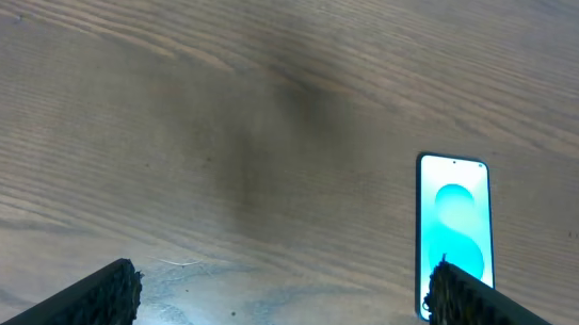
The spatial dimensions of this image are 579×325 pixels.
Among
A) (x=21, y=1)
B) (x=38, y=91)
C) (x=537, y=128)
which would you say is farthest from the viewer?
(x=537, y=128)

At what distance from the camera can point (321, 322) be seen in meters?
0.31

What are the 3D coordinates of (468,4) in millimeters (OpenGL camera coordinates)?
(220, 194, -422)

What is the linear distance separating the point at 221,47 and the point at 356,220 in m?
0.22

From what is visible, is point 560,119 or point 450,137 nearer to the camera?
point 450,137

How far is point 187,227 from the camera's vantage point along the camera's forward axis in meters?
0.31

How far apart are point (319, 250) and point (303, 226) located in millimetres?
27

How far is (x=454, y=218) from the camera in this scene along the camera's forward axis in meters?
0.34

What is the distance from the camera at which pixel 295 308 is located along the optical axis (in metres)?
0.31

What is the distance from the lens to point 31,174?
0.30 meters

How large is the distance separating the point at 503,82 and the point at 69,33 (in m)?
0.47

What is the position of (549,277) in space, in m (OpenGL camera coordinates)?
(0.260, -0.115, -0.346)

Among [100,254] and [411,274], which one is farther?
[411,274]

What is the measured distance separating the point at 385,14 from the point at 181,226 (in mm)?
323

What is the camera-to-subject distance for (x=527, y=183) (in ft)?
1.21

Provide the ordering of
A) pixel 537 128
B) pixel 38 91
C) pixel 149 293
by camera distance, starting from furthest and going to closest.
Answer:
pixel 537 128 > pixel 38 91 > pixel 149 293

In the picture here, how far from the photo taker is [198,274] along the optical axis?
0.30m

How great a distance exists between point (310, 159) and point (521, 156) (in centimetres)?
23.6

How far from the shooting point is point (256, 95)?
352mm

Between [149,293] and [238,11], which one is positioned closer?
[149,293]

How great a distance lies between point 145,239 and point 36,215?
3.72 inches

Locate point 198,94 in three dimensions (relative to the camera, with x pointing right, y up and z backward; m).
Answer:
(-0.090, 0.068, -0.344)

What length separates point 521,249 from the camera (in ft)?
1.15
